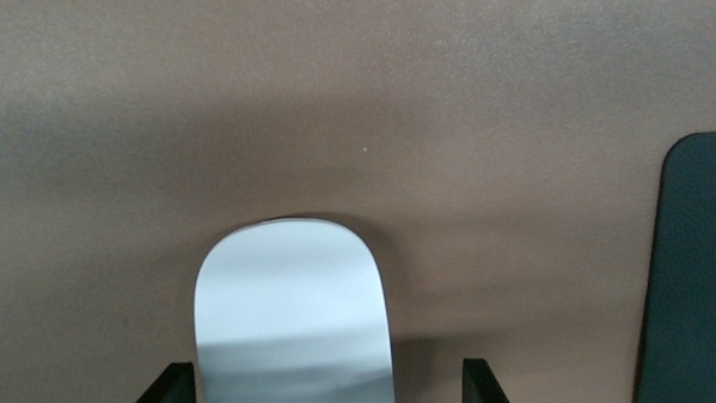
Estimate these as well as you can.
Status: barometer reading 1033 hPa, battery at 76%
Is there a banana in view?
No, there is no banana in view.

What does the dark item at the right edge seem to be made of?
Textured leather or faux leather

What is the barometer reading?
1033 hPa

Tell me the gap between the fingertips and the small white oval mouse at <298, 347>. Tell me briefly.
Approximately 1.1 inches.

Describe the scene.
A smooth white object with a rounded end lies on a plain brownish surface, between two black gripper fingertips at the bottom edge. Part of a dark, textured item with a rounded corner shows at the right. Soft shadows fall across the surface.

